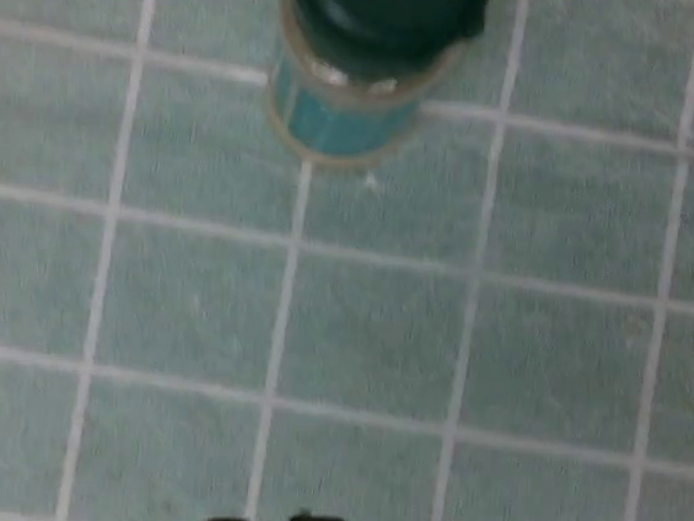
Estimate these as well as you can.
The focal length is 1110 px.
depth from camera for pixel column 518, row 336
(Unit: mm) 292
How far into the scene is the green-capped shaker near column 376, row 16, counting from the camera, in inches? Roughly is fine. 8
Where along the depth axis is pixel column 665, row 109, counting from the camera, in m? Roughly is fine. 0.30
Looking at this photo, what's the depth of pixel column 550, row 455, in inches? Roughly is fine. 11
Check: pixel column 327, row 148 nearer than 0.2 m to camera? no
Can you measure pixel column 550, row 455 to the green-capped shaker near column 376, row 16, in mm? 143
